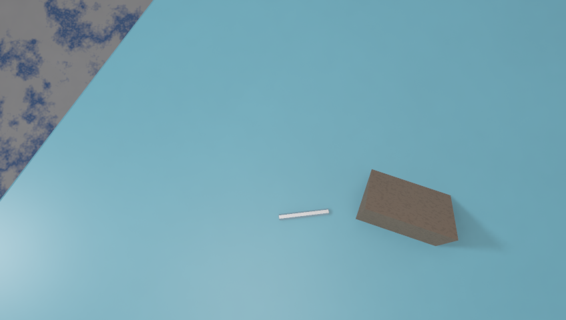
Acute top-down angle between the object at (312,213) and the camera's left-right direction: 7 degrees
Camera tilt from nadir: 12 degrees
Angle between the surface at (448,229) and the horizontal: 58 degrees
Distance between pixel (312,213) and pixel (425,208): 78 millimeters
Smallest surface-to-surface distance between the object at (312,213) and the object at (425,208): 19 millimeters
